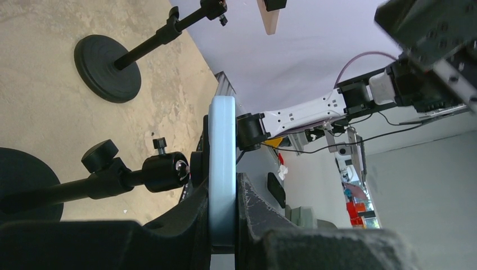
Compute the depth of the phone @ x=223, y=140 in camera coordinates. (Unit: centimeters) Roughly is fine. The phone @ x=223, y=140 appears at a camera distance of 11 cm.
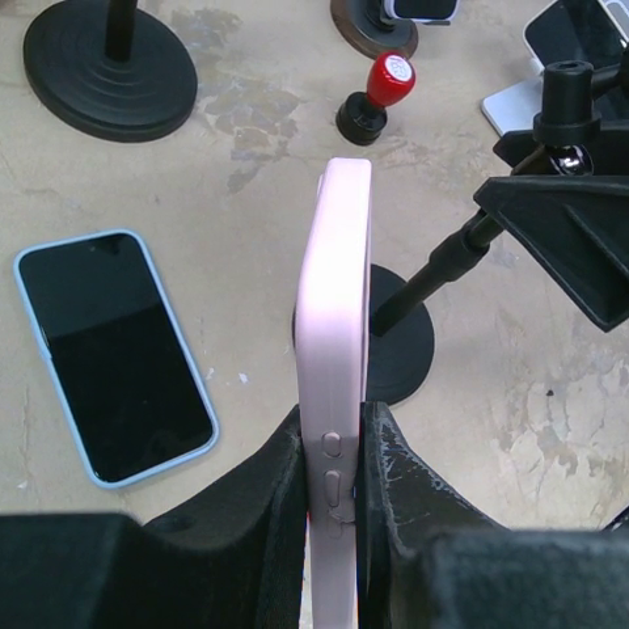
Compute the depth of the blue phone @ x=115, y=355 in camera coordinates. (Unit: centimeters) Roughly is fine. The blue phone @ x=115, y=355 appears at a camera distance of 33 cm.
